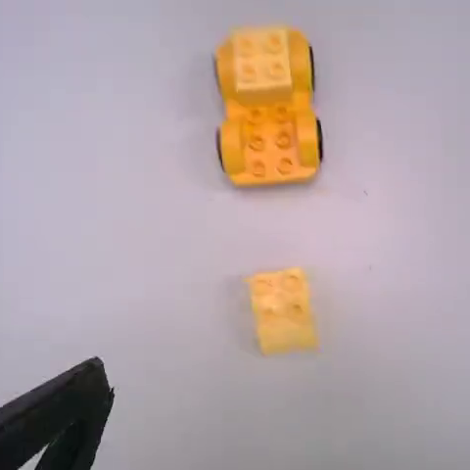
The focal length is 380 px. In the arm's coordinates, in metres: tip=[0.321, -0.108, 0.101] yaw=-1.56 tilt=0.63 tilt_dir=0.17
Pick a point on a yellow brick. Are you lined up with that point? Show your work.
Yellow brick: pixel (283, 311)
Going straight down, the gripper lands at: (319, 336)
Gap right in the picture ≈ -0.020 m
Gap up in the picture ≈ 0.014 m
Picture right, in the arm's axes = (cos(yaw), sin(yaw)) = (cos(-1.56), sin(-1.56)) = (0.011, -1.000)
Picture up, in the arm's axes = (-sin(yaw), cos(yaw)) = (1.000, 0.011)
Move = gap right · picture right + gap up · picture up = -0.020 · (0.011, -1.000) + 0.014 · (1.000, 0.011) = (0.014, 0.020) m
Goal = tip + move = (0.321, -0.108) + (0.014, 0.020) = (0.335, -0.088) m
Length of the move = √(0.014² + 0.020²) = 0.024 m
Lined up (within 0.02 m)? 0.024 ≥ 0.02, so no
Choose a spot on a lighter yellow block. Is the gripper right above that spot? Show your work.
Lighter yellow block: pixel (262, 61)
Going straight down, the gripper lands at: (319, 336)
Gap right in the picture ≈ -0.029 m
Gap up in the picture ≈ 0.153 m
Picture right, in the arm's axes = (cos(yaw), sin(yaw)) = (cos(-1.56), sin(-1.56)) = (0.011, -1.000)
Picture up, in the arm's axes = (-sin(yaw), cos(yaw)) = (1.000, 0.011)
Move = gap right · picture right + gap up · picture up = -0.029 · (0.011, -1.000) + 0.153 · (1.000, 0.011) = (0.153, 0.031) m
Goal = tip + move = (0.321, -0.108) + (0.153, 0.031) = (0.474, -0.077) m
Length of the move = √(0.153² + 0.031²) = 0.156 m
Lined up (within 0.02 m)? 0.156 ≥ 0.02, so no
